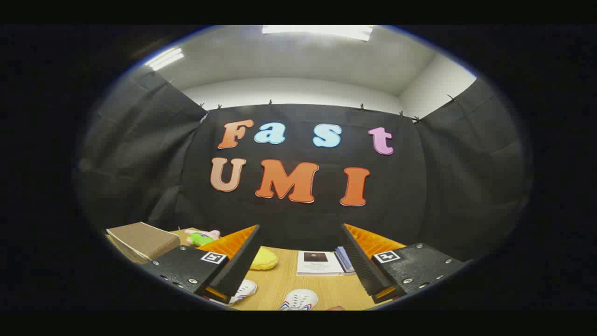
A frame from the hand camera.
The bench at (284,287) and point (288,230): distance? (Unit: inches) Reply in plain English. The straight-line distance between the bench at (284,287) and point (288,230) is 15.9 inches.
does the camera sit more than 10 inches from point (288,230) Yes.
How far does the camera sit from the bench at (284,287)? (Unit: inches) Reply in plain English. Looking through the camera, the bench at (284,287) is about 13.9 inches away.
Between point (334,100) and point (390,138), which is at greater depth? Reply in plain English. Given point (334,100) and point (390,138), the farther one from the lens is point (334,100).
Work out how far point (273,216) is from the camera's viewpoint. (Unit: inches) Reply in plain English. The camera is separated from point (273,216) by 30.2 inches.
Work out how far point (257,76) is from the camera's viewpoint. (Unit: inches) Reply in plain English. The z-distance from the camera to point (257,76) is 65.6 inches.
